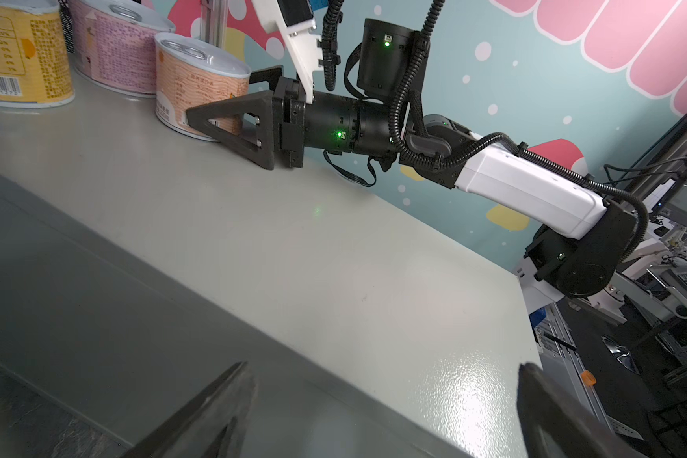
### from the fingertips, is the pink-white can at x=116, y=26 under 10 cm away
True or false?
false

